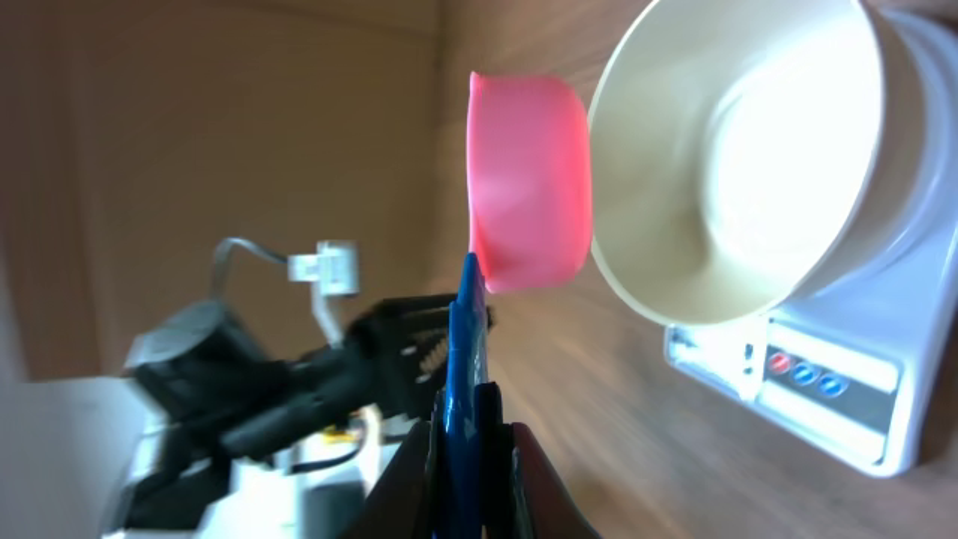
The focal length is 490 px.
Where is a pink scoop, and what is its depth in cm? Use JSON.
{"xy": [527, 128], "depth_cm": 13.8}
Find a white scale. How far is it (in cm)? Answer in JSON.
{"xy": [827, 364], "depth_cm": 24.8}
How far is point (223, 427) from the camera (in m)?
0.34
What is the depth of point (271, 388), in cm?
34.5
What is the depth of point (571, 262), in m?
0.14
